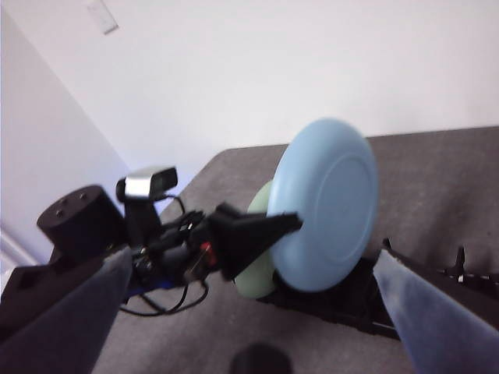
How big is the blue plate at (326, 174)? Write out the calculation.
Actual size ≈ 18.7 cm
Edge pixels: (305, 291), (339, 120)
Apparent size = √((339 - 305)² + (291 - 120)²) = 174 px
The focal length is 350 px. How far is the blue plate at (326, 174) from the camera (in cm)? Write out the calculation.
Distance = focal length × actual size / apparent size = 350 × 18.7 / 174 = 37.6 cm
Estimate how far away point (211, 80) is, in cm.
102.9
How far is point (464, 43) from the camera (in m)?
0.657
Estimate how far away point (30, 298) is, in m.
0.087
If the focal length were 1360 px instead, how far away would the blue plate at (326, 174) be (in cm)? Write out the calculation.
Distance = focal length × actual size / apparent size = 1360 × 18.7 / 174 = 146.2 cm
